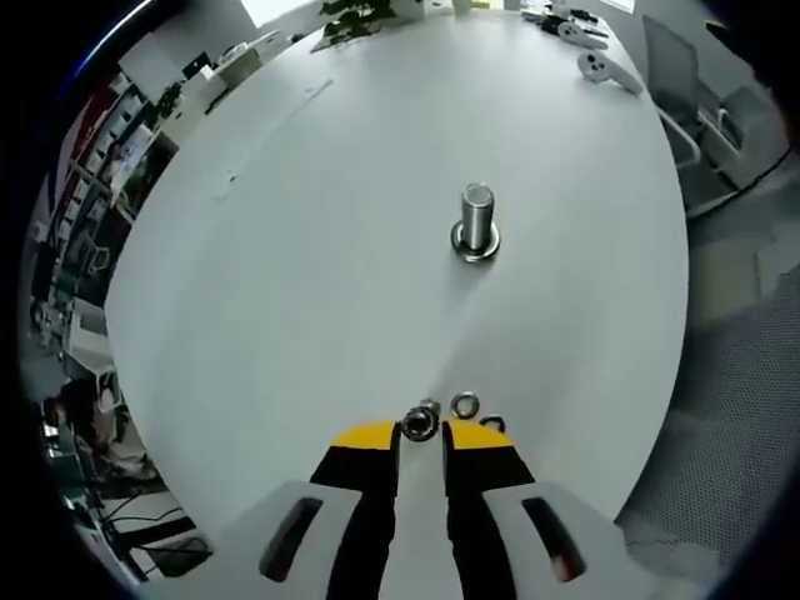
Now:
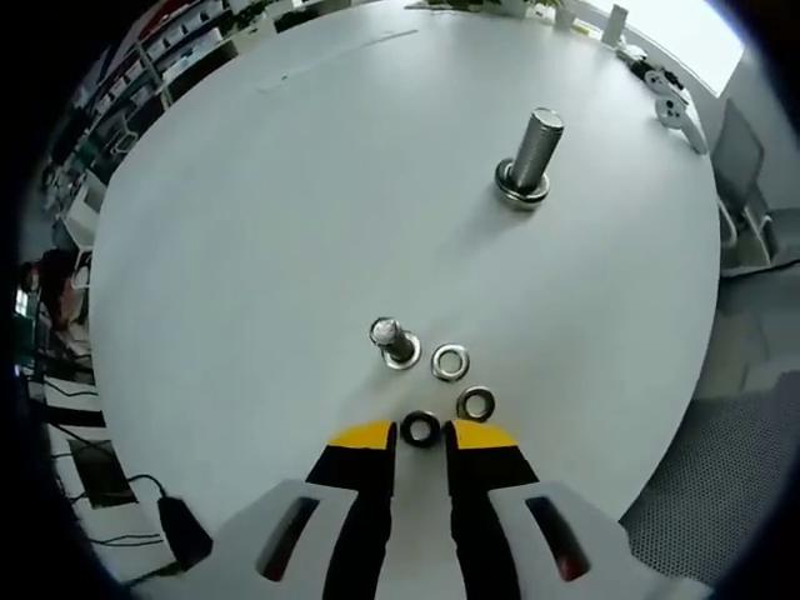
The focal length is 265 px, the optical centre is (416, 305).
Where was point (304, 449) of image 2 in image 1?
hidden
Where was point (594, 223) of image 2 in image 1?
[548, 243]
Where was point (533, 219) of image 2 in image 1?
[496, 265]
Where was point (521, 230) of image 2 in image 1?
[487, 281]
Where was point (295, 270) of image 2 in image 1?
[328, 374]
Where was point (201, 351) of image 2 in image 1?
[278, 452]
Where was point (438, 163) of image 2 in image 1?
[402, 243]
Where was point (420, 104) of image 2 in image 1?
[366, 180]
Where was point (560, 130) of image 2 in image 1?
[491, 201]
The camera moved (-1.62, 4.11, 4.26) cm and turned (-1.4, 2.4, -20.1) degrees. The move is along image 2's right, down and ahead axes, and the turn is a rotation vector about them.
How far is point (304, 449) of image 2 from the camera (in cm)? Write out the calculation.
Match in image 1: hidden, so can't triangulate
Estimated depth ≈ 12.0 cm
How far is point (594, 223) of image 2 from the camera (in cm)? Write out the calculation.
Match in image 1: (548, 243)
Lens distortion: too large to triangulate
Estimated depth ≈ 14.8 cm
